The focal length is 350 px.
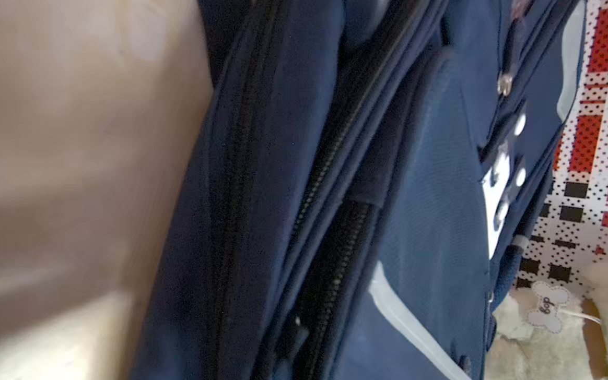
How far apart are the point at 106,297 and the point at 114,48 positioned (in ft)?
0.24

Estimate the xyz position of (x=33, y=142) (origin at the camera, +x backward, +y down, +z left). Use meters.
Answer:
(-0.081, -0.012, 0.071)

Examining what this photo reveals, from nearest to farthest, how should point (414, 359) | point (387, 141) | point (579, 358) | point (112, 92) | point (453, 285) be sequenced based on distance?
point (112, 92)
point (387, 141)
point (414, 359)
point (453, 285)
point (579, 358)

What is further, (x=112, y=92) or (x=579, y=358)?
(x=579, y=358)

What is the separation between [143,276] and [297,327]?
56 mm

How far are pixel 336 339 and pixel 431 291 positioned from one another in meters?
0.10

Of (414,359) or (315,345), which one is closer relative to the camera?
(315,345)

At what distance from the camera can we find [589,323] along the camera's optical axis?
46.3cm

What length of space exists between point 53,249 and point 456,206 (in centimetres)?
17.9

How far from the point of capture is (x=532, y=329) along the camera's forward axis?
475mm

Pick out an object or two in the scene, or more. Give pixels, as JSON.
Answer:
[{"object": "dark zipper track", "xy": [328, 246]}]

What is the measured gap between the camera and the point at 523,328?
0.48 meters

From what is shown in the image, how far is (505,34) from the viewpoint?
0.23 m

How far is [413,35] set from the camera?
0.12 m

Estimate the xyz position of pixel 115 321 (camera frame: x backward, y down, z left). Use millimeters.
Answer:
(-107, 42, 64)

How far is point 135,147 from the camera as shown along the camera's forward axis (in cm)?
10.5

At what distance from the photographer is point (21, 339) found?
3.31 inches

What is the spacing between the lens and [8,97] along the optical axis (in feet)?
0.25
